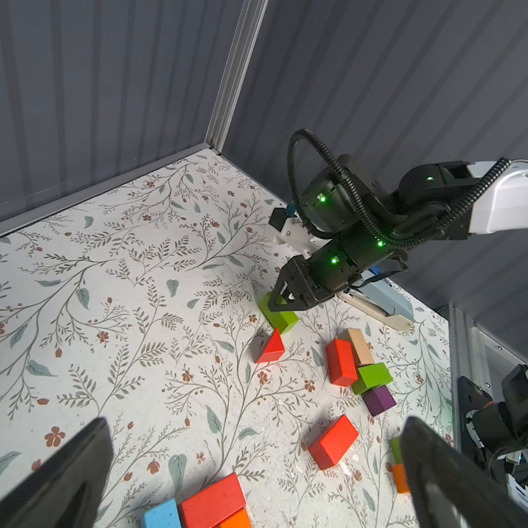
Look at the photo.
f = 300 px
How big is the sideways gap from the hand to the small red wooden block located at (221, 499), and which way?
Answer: 0.032 m left, more or less.
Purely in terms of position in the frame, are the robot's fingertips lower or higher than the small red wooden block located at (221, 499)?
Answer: The robot's fingertips are higher in the frame.
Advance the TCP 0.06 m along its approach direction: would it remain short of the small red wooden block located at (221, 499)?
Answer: yes
